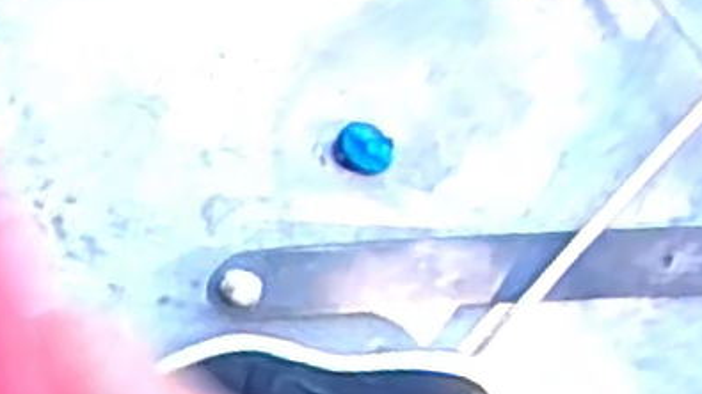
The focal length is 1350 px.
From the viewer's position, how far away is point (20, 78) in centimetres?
94.9

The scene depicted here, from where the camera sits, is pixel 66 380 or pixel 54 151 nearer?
pixel 66 380

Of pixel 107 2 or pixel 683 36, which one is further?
pixel 683 36

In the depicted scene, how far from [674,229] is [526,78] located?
16.6 cm

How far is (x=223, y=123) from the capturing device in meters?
0.965

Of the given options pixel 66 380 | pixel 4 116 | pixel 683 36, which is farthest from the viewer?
pixel 683 36

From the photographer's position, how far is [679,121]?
1058 millimetres

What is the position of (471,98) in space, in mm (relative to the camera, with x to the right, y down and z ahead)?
(89, -73, 1026)

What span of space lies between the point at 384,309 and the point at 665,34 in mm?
306

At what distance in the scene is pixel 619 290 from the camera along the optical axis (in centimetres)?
104.8

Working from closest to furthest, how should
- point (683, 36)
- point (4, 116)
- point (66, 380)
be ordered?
point (66, 380) < point (4, 116) < point (683, 36)

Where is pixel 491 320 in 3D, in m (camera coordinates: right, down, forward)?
(0.105, 0.093, 1.026)

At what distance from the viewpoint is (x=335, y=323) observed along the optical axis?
99.5cm

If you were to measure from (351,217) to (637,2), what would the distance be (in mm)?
278

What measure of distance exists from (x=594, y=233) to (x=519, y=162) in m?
0.078

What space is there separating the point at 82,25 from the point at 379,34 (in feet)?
0.706

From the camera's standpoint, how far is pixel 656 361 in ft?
3.441

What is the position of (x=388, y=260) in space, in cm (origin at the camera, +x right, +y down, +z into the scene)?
(2.7, 4.7, 100.2)

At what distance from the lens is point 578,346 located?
103.4 centimetres

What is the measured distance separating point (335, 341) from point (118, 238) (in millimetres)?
178

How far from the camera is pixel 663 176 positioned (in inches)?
41.43

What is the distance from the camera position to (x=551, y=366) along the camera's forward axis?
1.030m
